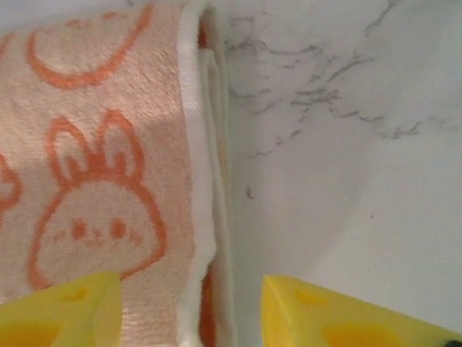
State whether the peach bunny towel near (17, 188) appears left or right of the gripper.
Answer:
Left, judging by the image.
Give the along-axis distance from the fingertip plane to the peach bunny towel near (17, 188).
Answer:
About 2.7 inches.
